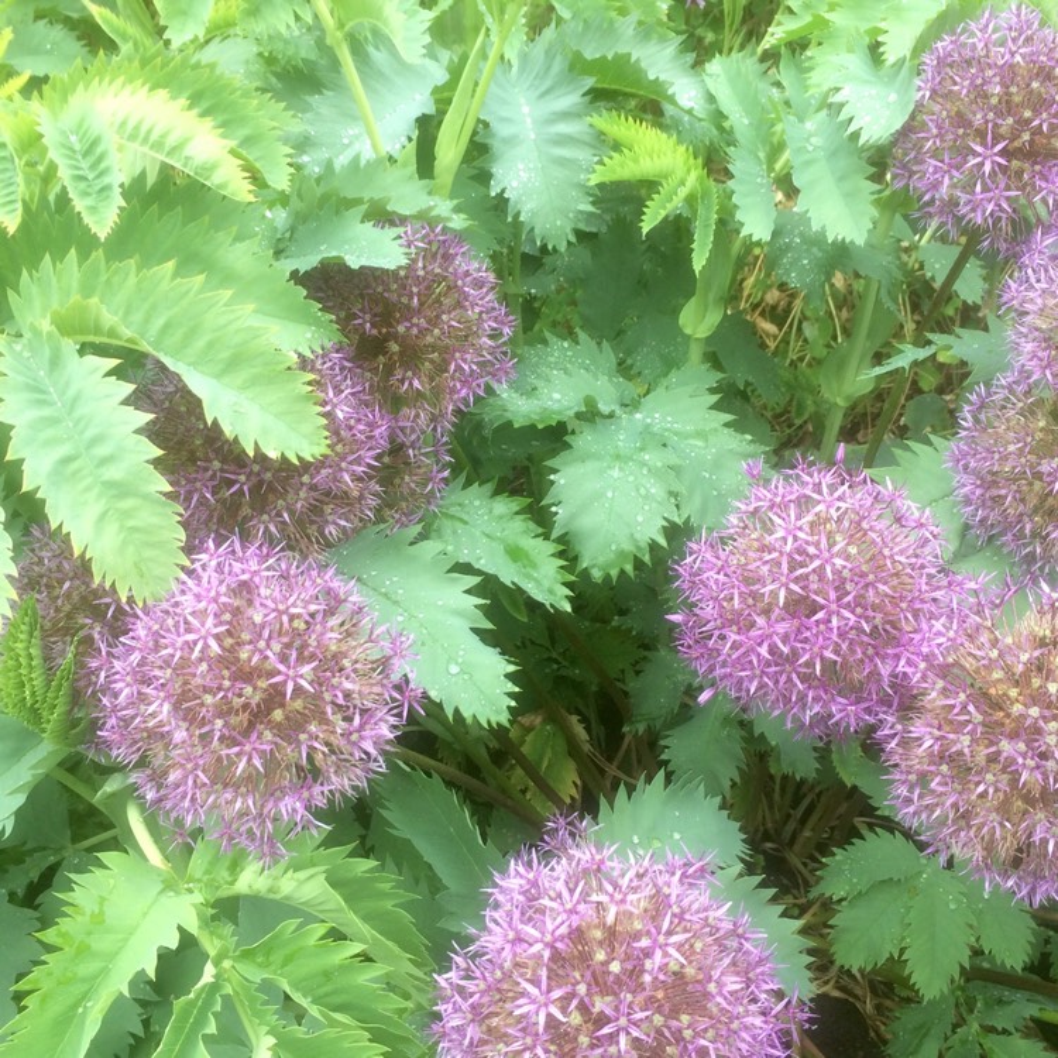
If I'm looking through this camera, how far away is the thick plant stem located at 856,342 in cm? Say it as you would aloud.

Sixty-seven centimetres.

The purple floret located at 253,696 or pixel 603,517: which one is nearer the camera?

The purple floret located at 253,696.

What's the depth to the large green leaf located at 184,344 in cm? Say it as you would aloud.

Forty-six centimetres.

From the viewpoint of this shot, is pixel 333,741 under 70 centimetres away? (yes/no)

Yes.

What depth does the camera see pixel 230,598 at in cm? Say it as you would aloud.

Forty-eight centimetres.

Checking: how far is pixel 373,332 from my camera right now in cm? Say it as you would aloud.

Fifty-six centimetres.

